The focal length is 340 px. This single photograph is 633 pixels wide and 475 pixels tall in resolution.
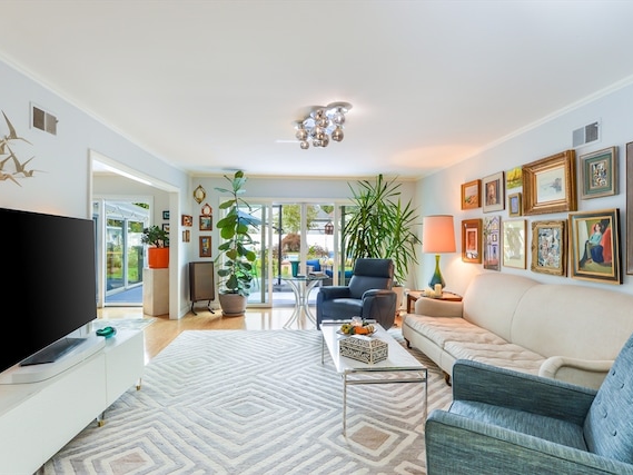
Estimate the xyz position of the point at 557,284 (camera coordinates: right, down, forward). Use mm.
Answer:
(2060, 400, 2980)

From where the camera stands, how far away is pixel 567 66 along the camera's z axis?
2210 millimetres

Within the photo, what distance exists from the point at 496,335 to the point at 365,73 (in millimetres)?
2541

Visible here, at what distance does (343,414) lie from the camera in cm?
227

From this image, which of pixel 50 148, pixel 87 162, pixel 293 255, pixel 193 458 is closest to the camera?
pixel 193 458

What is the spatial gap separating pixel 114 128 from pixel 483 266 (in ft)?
14.0

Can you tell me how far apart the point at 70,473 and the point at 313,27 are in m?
2.69

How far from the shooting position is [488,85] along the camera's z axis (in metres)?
2.46

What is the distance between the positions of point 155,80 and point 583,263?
3468mm

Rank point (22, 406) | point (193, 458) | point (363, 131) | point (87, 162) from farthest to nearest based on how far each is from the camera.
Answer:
point (363, 131) → point (87, 162) → point (193, 458) → point (22, 406)

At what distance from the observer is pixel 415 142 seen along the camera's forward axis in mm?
3924

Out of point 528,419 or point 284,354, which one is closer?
point 528,419

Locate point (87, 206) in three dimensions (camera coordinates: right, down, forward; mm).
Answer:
(-1919, -260, 2827)

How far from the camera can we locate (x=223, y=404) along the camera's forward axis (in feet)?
8.51

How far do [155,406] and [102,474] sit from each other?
0.72 m

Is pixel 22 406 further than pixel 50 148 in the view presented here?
No

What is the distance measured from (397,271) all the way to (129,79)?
4522mm

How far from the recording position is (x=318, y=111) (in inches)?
112

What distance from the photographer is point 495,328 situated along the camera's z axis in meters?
3.26

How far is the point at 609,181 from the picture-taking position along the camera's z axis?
2538 millimetres

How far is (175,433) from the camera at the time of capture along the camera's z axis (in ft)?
7.26

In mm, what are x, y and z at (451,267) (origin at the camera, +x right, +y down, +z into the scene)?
(1908, 428, 4922)
